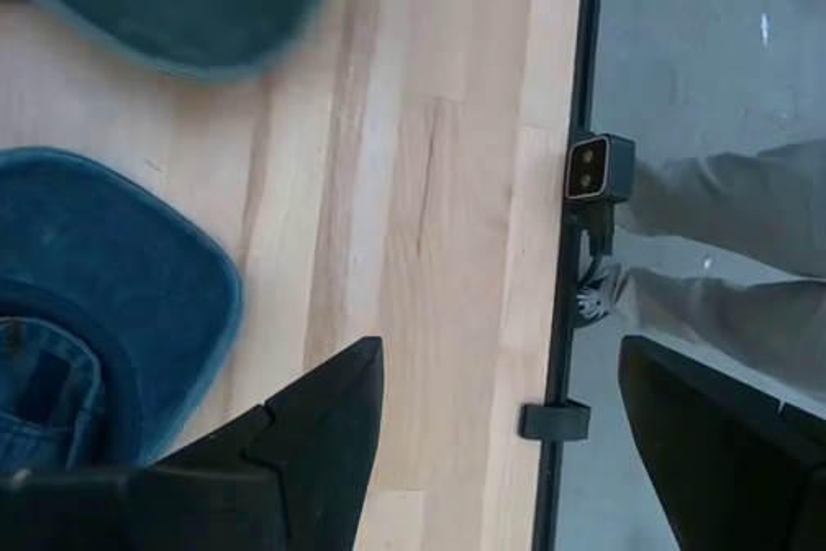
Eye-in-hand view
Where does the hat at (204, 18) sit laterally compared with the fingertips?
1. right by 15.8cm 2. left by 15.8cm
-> 2
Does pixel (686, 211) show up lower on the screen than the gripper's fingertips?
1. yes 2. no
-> 2
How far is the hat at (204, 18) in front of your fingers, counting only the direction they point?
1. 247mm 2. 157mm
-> 1
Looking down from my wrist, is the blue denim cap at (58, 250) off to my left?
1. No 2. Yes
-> 2
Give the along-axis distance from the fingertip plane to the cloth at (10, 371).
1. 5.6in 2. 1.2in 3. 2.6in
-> 1
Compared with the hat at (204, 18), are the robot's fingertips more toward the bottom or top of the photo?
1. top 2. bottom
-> 2
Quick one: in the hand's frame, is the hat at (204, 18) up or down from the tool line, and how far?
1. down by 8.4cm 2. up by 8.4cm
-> 2
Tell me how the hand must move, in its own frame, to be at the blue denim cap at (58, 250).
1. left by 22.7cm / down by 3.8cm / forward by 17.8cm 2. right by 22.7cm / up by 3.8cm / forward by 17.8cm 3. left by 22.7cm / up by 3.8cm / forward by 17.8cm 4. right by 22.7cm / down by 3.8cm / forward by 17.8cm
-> 1
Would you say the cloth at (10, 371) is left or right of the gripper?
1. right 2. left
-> 2
